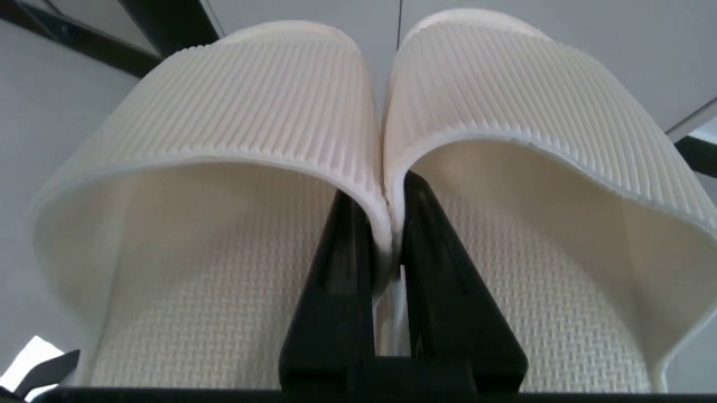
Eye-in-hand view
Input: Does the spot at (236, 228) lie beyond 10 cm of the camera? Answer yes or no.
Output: Yes
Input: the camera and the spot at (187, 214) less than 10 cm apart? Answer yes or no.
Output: No
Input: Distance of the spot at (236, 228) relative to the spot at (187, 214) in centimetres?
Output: About 2.0 cm
